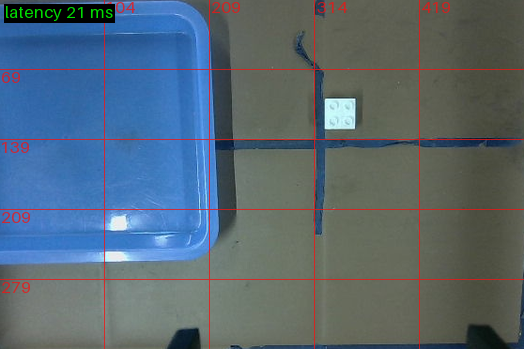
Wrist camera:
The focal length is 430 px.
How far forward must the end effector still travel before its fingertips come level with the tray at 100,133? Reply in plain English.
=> Around 32.3 cm forward.
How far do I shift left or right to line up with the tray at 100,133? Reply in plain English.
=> Close to 22.9 cm to the left.
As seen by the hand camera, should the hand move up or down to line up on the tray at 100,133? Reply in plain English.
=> Move up in the image.
